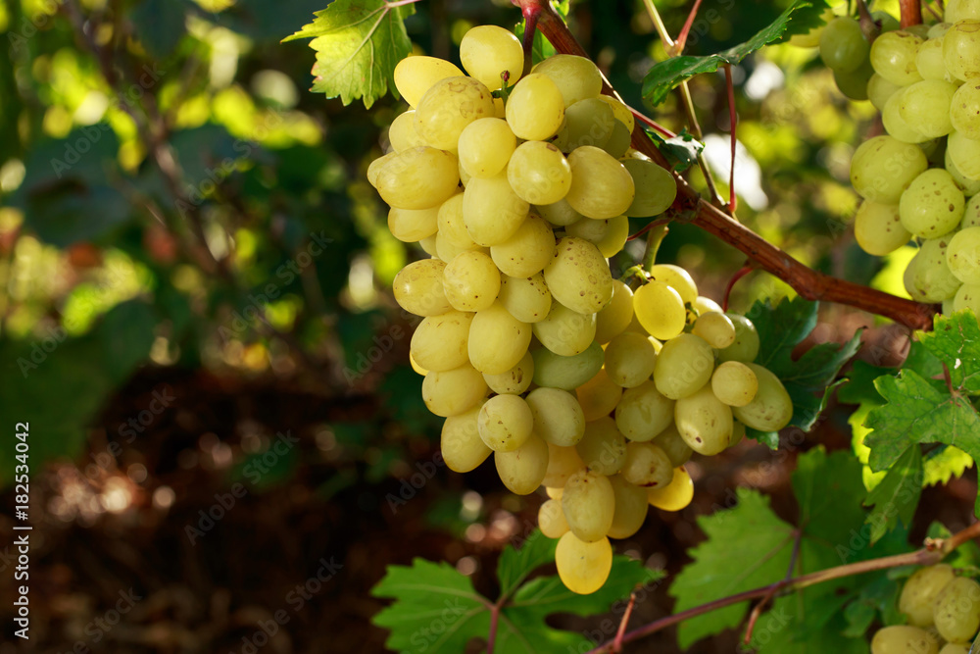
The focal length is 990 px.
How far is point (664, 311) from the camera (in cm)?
31.4
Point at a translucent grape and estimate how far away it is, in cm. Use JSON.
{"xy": [598, 184], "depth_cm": 26.9}
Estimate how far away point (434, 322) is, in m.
0.305
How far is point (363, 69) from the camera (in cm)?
34.5
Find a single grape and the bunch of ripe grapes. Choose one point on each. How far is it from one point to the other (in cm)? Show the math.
Single grape: pixel (583, 563), depth ≈ 33.1 cm
Bunch of ripe grapes: pixel (556, 297), depth ≈ 28.5 cm
Difference across the image ≈ 8.8 cm
Depth difference = 33.1 - 28.5 = 4.6 cm
Distance = √(difference across the image² + depth difference²) = √(8.8² + 4.6²) = 9.9 cm
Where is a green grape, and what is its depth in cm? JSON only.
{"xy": [418, 178], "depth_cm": 28.4}
